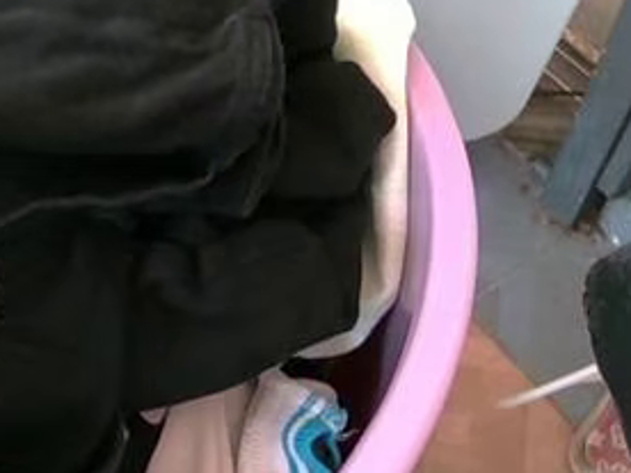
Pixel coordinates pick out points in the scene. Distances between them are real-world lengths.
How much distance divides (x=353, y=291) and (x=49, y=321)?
9.1 cm

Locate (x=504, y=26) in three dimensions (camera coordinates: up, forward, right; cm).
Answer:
(9.6, 42.8, 8.5)

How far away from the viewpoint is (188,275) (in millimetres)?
245

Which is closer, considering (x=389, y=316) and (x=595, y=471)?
(x=389, y=316)

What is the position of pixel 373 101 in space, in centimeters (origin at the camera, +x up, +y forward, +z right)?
(4.2, 28.5, 1.7)

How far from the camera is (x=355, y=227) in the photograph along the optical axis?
27.7 cm

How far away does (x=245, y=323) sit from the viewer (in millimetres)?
252

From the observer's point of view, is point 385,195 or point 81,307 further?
point 385,195

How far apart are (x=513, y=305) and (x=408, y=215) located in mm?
745

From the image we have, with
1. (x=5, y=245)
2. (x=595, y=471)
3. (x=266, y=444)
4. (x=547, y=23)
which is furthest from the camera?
(x=595, y=471)

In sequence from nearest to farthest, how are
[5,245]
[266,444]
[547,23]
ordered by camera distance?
1. [5,245]
2. [266,444]
3. [547,23]

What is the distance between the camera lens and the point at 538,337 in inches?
39.26

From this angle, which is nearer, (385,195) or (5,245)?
(5,245)

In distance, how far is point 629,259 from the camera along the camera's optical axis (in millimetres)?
100

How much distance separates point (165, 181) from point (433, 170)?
0.327 feet

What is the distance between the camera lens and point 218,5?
9.55 inches

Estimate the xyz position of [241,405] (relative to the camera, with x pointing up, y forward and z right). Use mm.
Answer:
(-54, 295, -24)

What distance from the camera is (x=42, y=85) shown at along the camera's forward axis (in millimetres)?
215

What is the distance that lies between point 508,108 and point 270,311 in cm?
25.0

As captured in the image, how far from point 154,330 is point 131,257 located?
0.066 feet

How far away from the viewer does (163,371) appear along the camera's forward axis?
0.798 ft

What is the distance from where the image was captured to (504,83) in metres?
0.453

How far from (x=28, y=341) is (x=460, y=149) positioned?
0.499 feet
